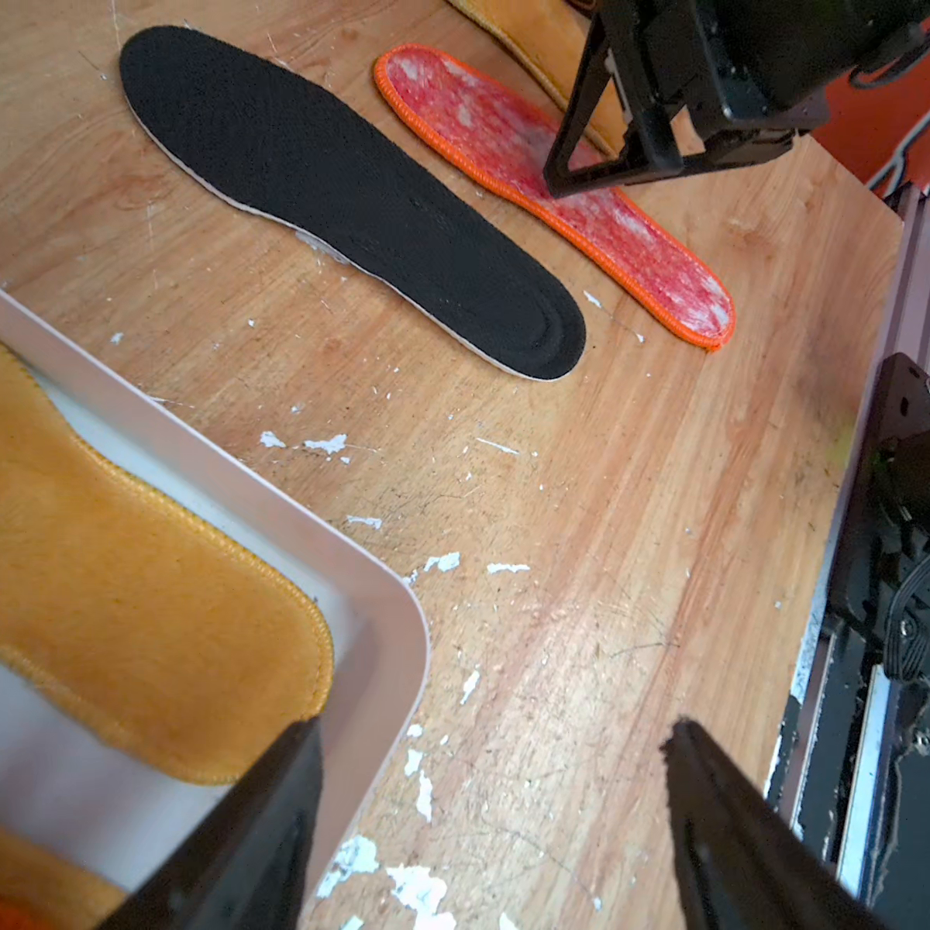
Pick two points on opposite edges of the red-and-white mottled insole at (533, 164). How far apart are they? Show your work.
Real span ≈ 23.7 cm
Opposite edges: (387, 52), (734, 319)
Apparent span = √((734 - 387)² + (319 - 52)²) = 438 px
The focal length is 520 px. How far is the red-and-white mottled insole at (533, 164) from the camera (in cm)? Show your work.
Distance from the camera = focal length · real span / apparent span = 520 · 23.7 / 438 = 28.1 cm
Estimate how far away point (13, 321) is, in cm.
16.5
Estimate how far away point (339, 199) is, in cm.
24.0
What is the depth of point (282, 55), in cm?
26.1
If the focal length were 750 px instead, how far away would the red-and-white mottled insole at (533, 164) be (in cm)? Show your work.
Distance from the camera = focal length · real span / apparent span = 750 · 23.7 / 438 = 40.6 cm
